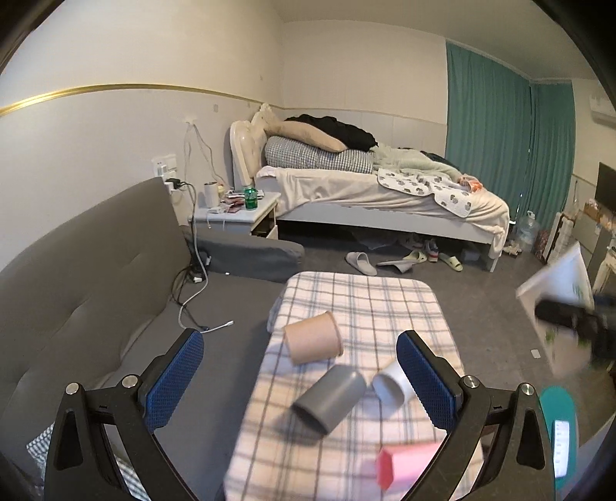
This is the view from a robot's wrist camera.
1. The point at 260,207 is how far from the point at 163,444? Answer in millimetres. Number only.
1152
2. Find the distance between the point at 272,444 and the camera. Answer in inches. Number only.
10.6
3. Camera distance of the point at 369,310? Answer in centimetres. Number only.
52.3
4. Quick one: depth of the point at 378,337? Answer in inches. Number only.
17.8
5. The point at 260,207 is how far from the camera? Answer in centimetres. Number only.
124.9
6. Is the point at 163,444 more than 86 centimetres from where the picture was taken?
No.
